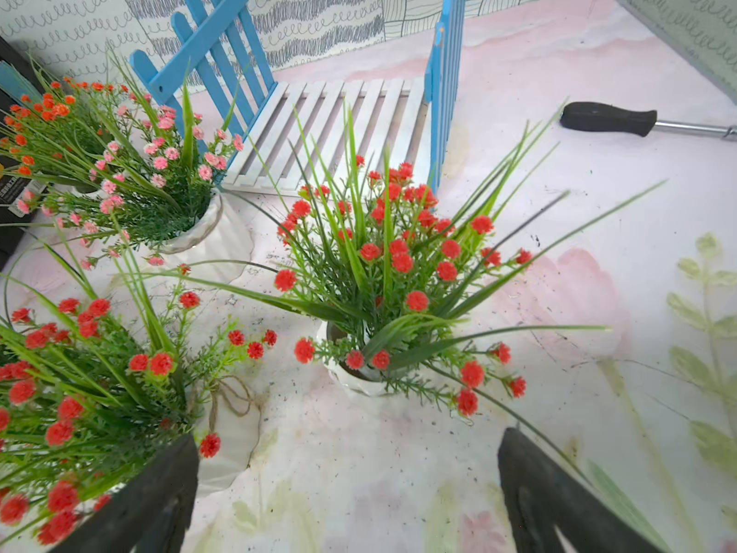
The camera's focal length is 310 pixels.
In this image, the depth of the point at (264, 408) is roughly 27.3 cm.
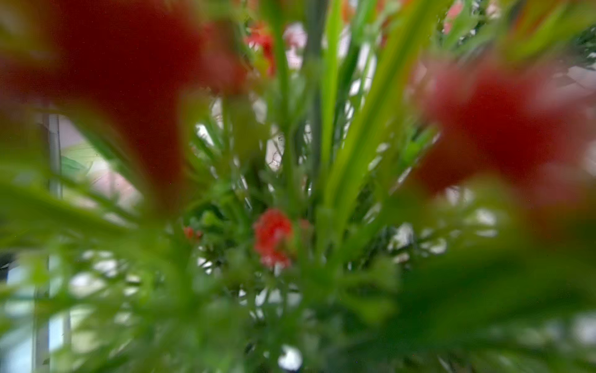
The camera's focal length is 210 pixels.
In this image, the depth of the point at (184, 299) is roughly 8.9 cm.
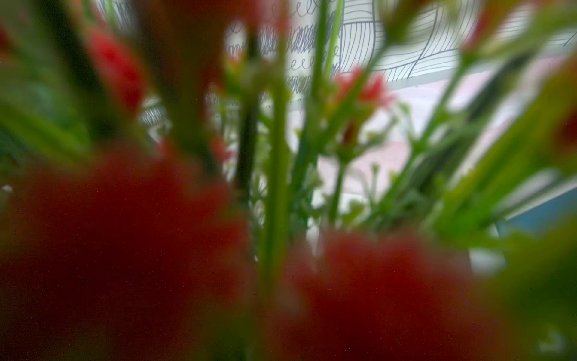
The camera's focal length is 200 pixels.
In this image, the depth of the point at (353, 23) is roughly 22.4 cm.
